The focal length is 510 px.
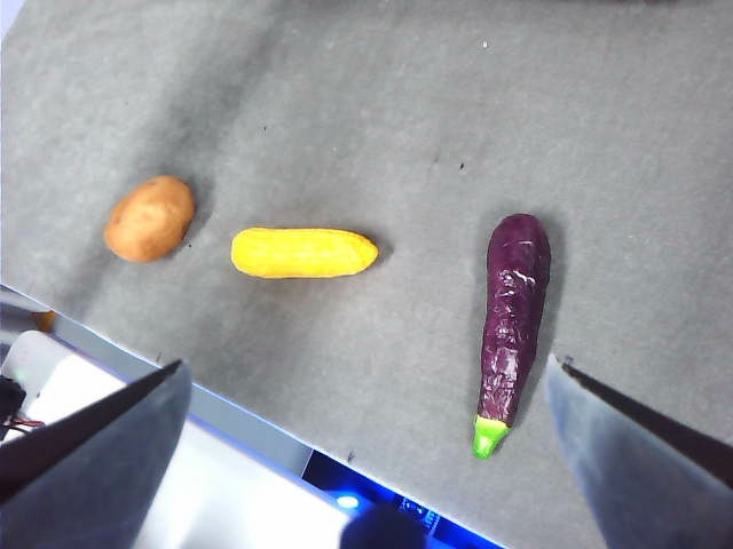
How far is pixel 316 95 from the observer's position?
509mm

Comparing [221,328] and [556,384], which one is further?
[221,328]

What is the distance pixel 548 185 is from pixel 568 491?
216 millimetres

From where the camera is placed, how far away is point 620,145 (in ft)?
1.252

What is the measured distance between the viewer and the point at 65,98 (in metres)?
0.670

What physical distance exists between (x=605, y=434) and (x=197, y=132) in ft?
1.782

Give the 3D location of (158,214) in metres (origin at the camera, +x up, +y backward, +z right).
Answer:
(0.055, -0.481, -0.201)

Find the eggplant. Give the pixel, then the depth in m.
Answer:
[514, 315], 0.340 m

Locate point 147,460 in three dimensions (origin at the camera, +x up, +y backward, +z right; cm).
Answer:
(-3.9, -10.7, -4.7)

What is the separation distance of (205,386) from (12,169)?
1.468 feet

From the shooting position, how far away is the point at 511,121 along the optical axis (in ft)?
1.380

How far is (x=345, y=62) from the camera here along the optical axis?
19.94 inches

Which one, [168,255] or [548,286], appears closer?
[548,286]

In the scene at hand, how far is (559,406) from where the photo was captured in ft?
0.416

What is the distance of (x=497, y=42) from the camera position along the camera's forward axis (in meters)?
0.447

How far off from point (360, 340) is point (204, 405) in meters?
0.159

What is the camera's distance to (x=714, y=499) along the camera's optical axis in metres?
0.080

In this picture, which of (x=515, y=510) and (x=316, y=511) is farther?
(x=316, y=511)
